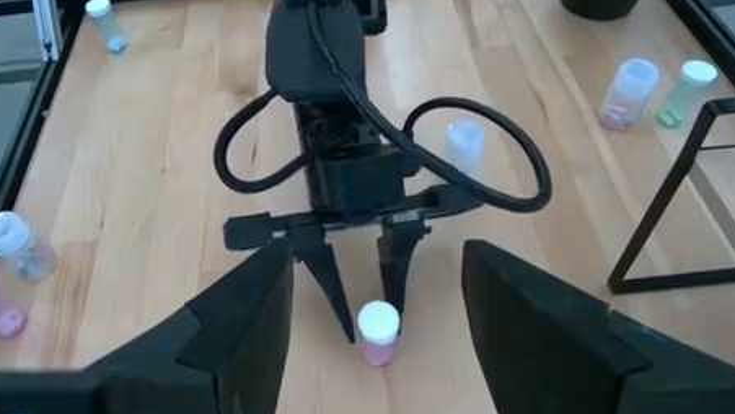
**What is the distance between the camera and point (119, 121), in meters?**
Roughly 0.536 meters from the viewpoint.

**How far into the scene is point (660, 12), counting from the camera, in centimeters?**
It's about 61.4 centimeters away.

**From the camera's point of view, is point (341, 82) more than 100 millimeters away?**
Yep

